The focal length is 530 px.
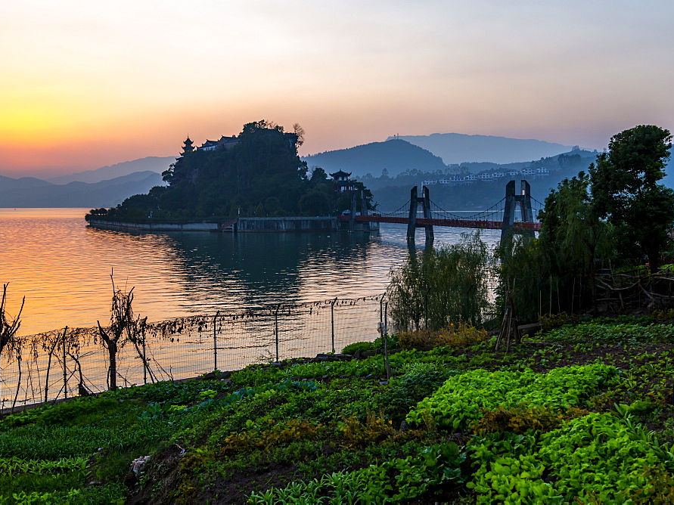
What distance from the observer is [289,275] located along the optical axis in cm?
5467

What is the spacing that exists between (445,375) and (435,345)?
634 cm

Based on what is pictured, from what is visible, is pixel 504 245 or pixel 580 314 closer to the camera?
pixel 580 314

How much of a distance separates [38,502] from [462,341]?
11.6m

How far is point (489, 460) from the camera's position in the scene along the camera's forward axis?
6.56 meters

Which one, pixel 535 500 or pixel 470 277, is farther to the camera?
pixel 470 277

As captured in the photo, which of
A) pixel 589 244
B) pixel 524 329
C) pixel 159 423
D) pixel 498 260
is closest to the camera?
pixel 159 423

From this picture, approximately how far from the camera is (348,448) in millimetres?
7549

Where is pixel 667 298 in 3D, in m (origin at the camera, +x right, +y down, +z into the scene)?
(11.54, 1.63, 18.25)

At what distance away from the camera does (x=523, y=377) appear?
9.59 m

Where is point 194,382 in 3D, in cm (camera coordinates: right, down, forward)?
(-399, 364, 1480)

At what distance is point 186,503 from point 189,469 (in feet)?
2.52

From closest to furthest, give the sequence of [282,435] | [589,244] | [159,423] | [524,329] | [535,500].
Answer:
[535,500], [282,435], [159,423], [524,329], [589,244]

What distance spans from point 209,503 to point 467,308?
1725 centimetres

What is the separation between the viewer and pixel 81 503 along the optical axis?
7502 mm

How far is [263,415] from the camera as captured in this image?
958 cm

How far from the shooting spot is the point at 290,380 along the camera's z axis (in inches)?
479

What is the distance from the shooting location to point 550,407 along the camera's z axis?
7701 millimetres

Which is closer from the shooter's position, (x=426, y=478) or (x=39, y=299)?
(x=426, y=478)

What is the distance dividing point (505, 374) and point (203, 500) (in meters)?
5.83

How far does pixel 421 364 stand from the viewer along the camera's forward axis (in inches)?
473

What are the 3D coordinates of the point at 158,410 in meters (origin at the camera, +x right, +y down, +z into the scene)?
(-4.02, 3.56, 11.90)

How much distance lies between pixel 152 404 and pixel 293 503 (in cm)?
713
